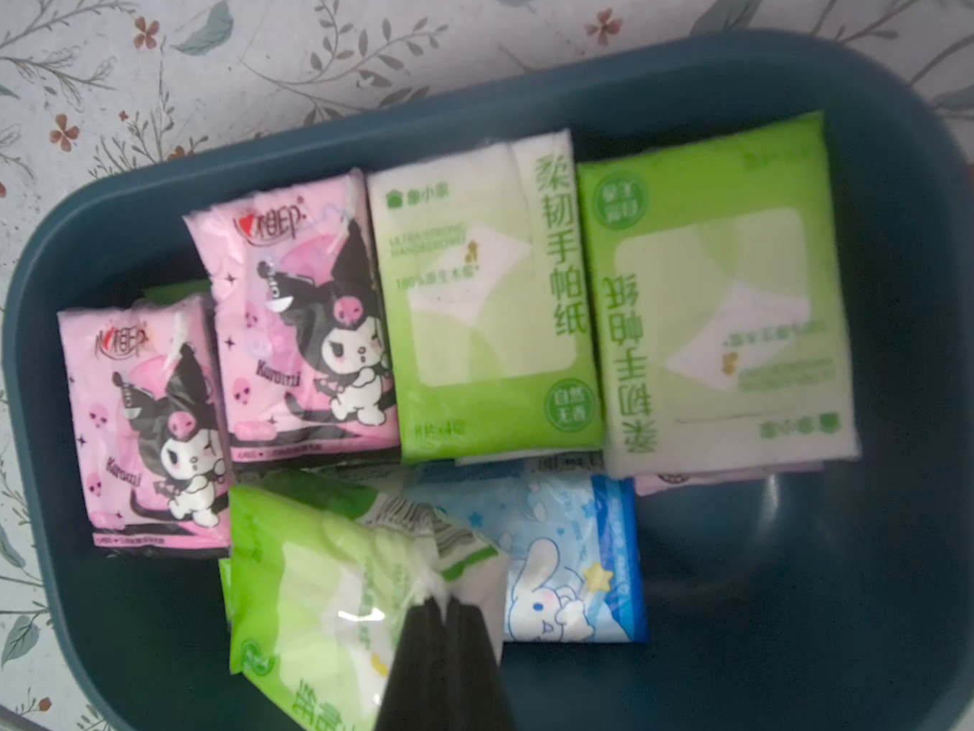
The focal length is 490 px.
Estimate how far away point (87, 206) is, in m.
0.134
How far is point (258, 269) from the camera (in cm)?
13.1
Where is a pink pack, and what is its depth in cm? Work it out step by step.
Position in the image: (138, 355)
Opposite edges: (133, 307), (165, 552)
Span in the image = sqrt((165 - 133)**2 + (552 - 307)**2) = 247 px
Actual span ~ 6.8 cm
Distance from the camera = focal length * actual span / span in the image = 490 * 6.8 / 247 = 13.5 cm
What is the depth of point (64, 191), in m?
0.212
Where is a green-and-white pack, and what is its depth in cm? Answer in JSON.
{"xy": [706, 219], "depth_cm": 11.1}
